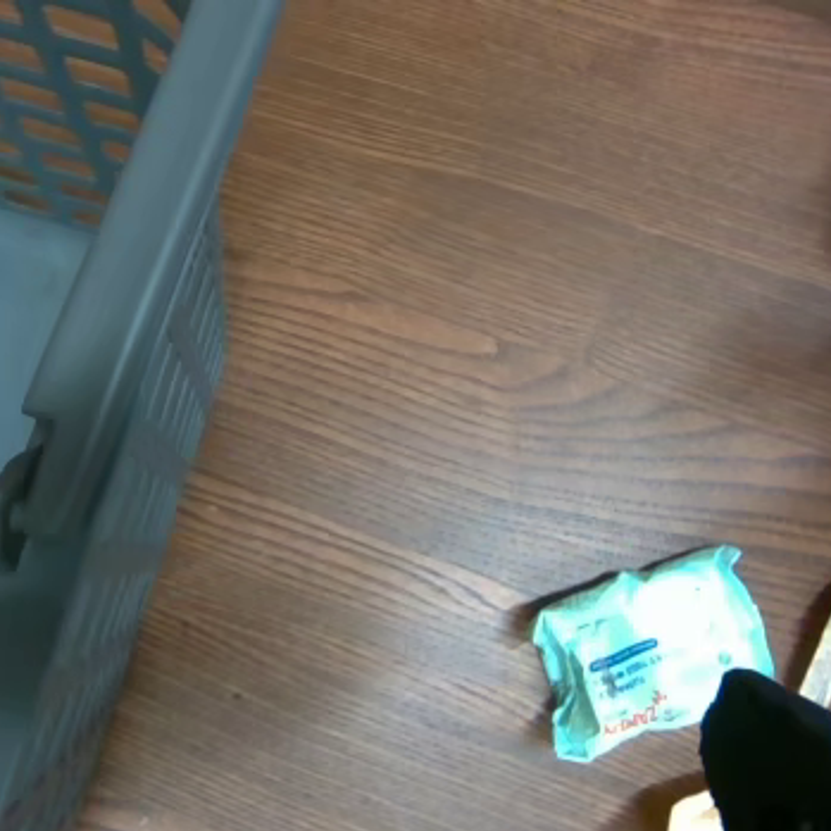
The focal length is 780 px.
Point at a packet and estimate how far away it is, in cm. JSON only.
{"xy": [644, 639], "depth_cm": 36.6}
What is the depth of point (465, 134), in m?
0.438
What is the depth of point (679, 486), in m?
0.402
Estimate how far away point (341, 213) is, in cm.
43.0
